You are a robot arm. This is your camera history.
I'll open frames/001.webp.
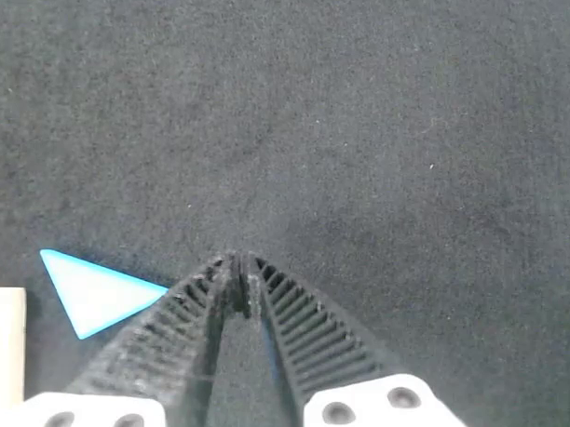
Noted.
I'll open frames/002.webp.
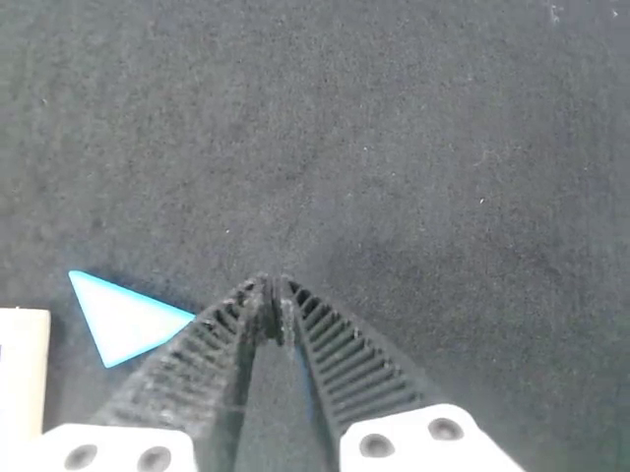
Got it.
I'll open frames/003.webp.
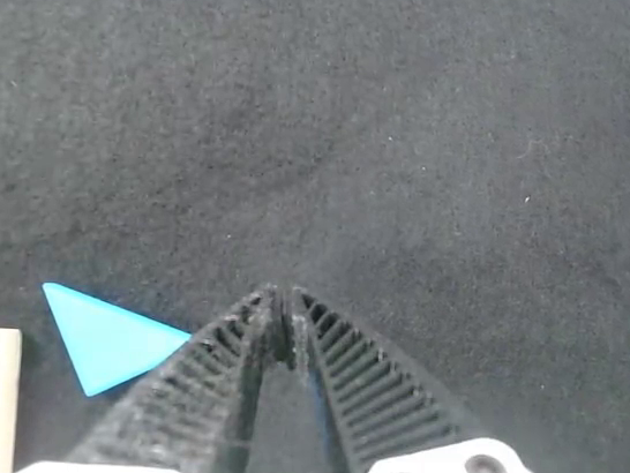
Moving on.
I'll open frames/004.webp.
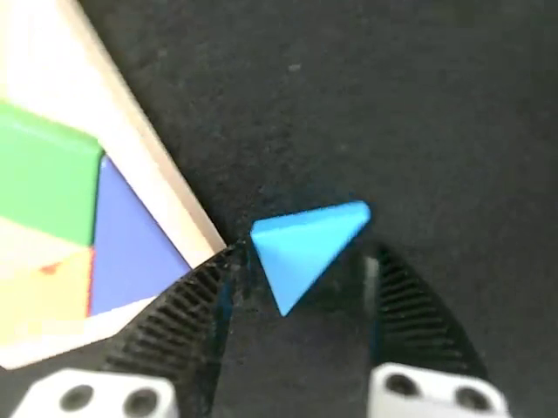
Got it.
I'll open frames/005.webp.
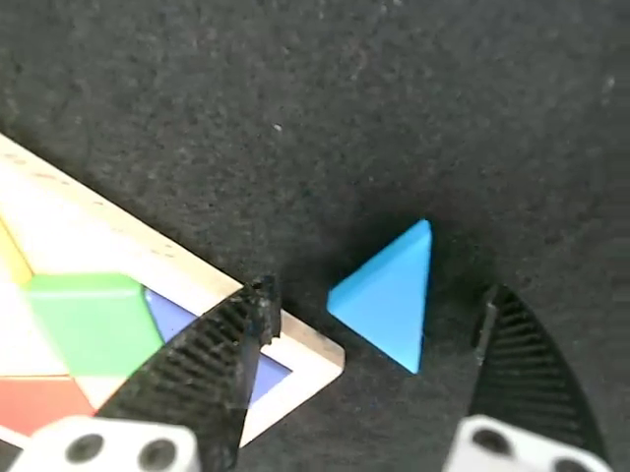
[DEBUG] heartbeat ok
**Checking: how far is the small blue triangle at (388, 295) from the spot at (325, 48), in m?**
Approx. 0.062m.

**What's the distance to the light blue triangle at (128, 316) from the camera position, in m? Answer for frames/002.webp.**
Approx. 0.149m.

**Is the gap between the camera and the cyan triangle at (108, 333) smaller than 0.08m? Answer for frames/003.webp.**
Nope.

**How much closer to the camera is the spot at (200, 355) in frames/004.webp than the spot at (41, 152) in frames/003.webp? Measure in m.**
0.077m.

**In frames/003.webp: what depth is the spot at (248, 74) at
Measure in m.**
Approx. 0.169m.

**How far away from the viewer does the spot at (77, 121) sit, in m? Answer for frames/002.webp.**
Approx. 0.162m.

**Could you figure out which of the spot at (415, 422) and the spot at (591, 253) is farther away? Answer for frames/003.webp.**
The spot at (591, 253).

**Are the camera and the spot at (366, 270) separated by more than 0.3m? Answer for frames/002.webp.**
Nope.

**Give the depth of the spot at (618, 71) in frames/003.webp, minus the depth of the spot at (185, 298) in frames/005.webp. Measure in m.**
0.048m.

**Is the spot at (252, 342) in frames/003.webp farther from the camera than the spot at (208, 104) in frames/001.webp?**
Nope.

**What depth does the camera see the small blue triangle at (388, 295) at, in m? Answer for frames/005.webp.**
Approx. 0.117m.

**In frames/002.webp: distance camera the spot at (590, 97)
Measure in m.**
Approx. 0.177m.

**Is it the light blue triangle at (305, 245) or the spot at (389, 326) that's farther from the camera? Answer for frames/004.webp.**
The light blue triangle at (305, 245).

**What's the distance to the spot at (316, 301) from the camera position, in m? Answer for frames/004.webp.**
Approx. 0.140m.

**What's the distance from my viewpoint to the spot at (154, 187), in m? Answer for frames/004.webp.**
Approx. 0.114m.

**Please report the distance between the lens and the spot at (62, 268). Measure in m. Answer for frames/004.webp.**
Approx. 0.129m.

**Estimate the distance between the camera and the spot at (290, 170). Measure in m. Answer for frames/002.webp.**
Approx. 0.165m.

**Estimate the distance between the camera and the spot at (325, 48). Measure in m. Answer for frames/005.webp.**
Approx. 0.093m.

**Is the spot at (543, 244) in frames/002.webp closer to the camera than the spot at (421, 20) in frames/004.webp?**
Nope.

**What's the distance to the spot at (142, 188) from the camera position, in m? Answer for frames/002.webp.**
Approx. 0.160m.

